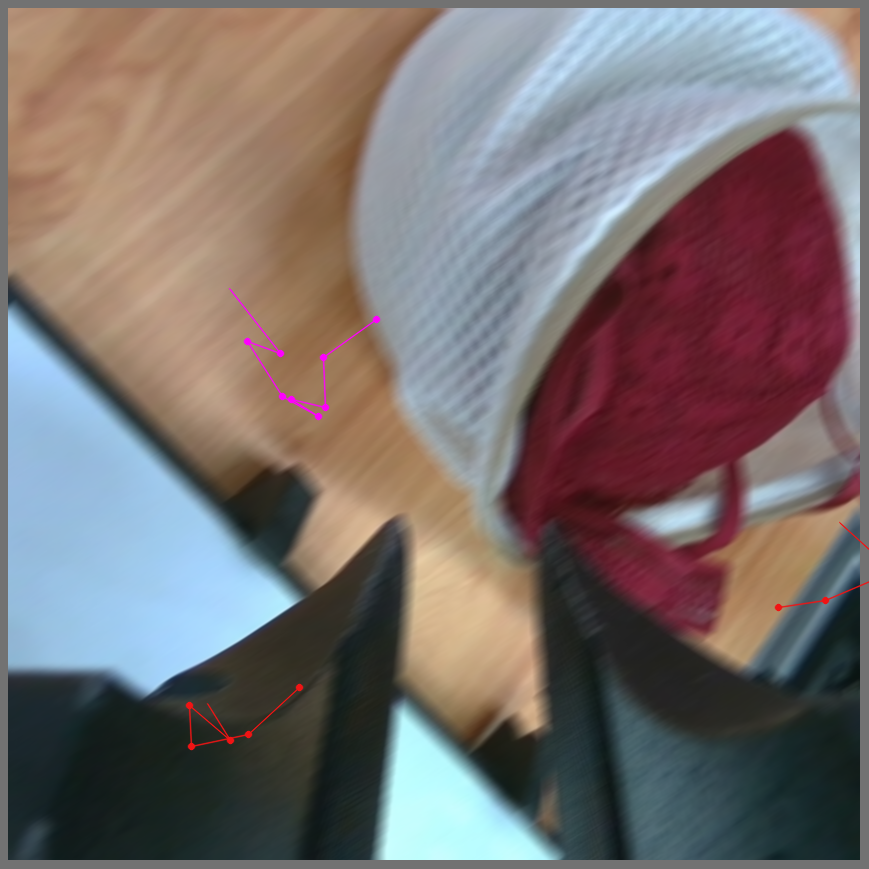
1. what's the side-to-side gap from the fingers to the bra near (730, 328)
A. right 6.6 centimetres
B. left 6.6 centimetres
A. right 6.6 centimetres
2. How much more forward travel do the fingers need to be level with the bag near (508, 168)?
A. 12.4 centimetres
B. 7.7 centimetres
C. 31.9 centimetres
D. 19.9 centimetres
B. 7.7 centimetres
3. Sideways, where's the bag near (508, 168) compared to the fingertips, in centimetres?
Right 0.7 centimetres
